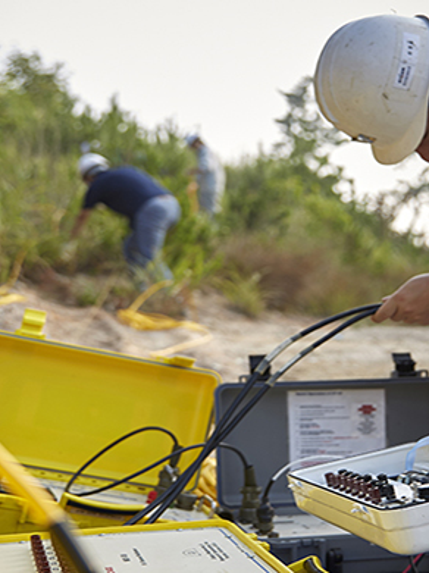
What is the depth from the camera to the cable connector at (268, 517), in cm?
166.2
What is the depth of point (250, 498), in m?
1.698
